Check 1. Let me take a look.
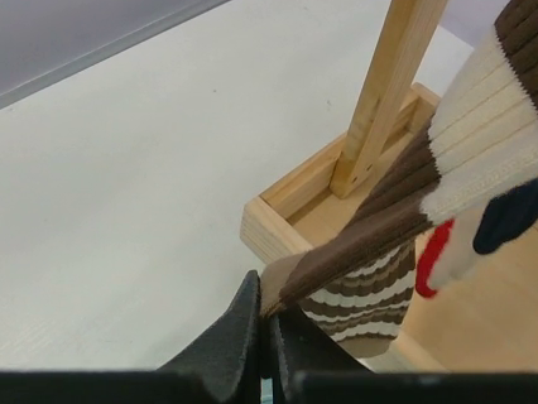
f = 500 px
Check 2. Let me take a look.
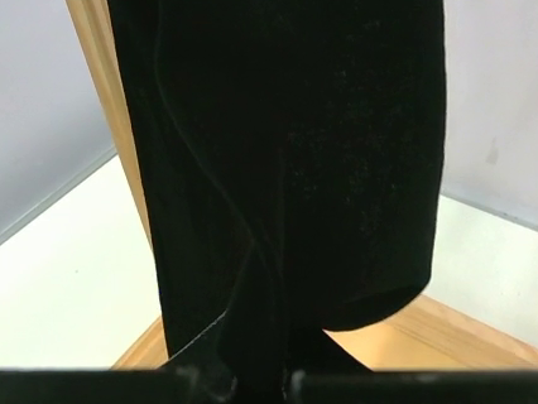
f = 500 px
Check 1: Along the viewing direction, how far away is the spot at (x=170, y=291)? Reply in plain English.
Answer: 15.4 in, roughly.
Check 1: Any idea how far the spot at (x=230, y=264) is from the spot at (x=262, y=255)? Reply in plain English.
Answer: ~1.1 in
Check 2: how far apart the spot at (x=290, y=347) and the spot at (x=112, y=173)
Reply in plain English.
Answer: That's roughly 23.7 in.
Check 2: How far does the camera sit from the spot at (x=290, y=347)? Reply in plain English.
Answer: Close to 3.5 in.
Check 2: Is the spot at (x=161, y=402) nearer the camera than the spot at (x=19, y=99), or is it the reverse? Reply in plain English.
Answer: Should be the spot at (x=161, y=402).
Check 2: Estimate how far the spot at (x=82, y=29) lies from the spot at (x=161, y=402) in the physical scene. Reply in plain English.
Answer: My estimate is 9.2 in.
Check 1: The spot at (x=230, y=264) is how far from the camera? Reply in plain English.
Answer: The camera is 16.2 in from the spot at (x=230, y=264).
